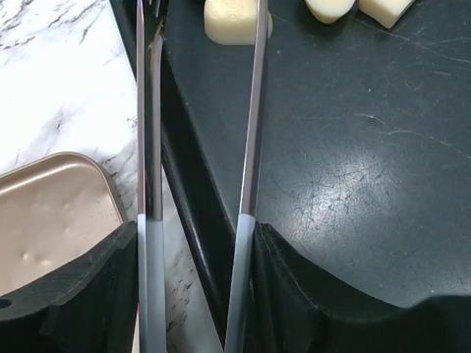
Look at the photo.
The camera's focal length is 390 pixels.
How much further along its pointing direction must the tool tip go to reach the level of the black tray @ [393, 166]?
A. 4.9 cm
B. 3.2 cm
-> B. 3.2 cm
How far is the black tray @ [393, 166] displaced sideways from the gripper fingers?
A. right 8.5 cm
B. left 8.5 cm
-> A. right 8.5 cm
